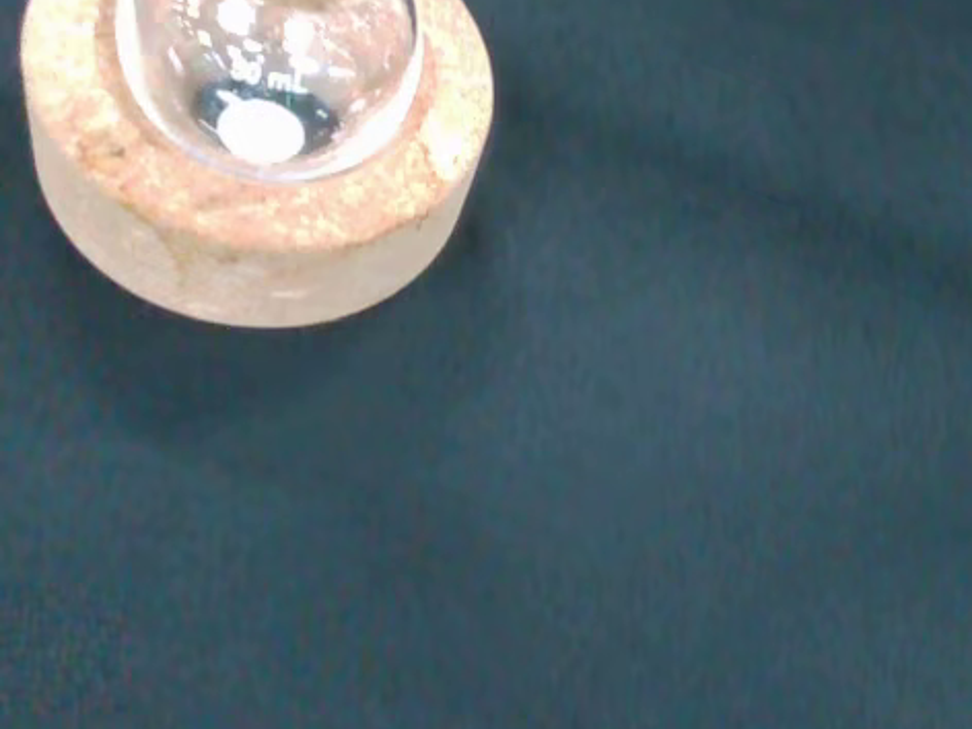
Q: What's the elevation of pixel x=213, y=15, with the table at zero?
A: It's 1.8 in up.
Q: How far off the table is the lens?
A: It's 8.4 in up.
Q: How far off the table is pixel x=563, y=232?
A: Its height is 0.0 in.
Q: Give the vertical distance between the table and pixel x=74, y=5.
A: Its height is 1.2 in.
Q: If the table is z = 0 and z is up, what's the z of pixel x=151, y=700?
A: It's 0.0 in up.
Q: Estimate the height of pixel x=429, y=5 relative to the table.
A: Its height is 1.2 in.
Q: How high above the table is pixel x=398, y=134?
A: Its height is 1.2 in.
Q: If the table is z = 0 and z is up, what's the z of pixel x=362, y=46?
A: Its height is 1.7 in.
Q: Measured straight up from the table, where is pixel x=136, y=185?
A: It's 1.2 in up.
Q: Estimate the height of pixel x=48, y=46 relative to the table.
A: Its height is 1.2 in.
